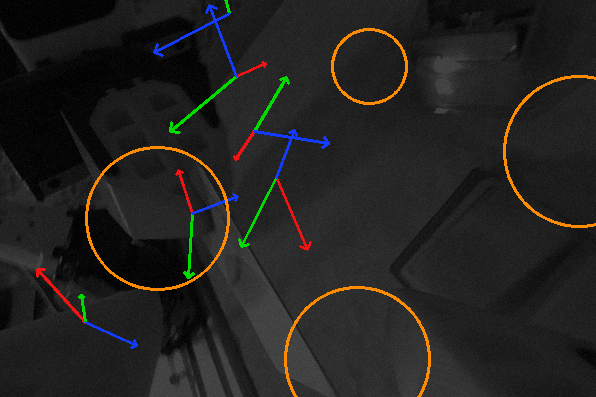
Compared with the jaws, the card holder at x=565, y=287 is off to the right.
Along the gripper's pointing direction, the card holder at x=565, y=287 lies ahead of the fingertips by 9.8 cm.
